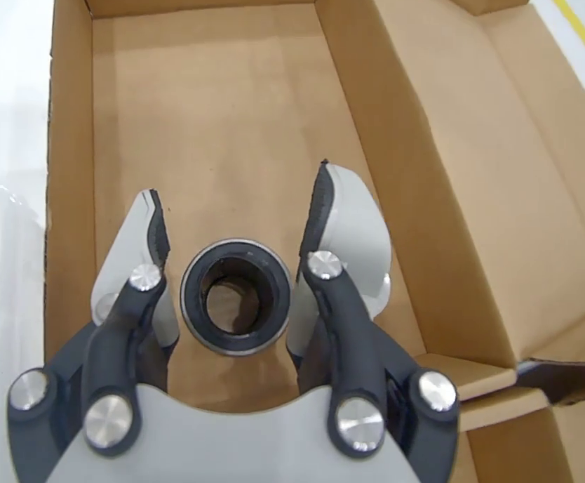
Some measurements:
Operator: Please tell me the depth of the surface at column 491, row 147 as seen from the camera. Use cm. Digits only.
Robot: 24
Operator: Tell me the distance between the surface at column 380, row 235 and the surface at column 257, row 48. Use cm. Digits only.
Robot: 24
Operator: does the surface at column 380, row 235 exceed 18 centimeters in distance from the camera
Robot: No
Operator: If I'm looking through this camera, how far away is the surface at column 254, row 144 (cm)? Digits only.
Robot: 25
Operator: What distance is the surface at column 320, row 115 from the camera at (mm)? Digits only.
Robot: 263
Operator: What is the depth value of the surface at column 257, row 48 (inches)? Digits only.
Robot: 10
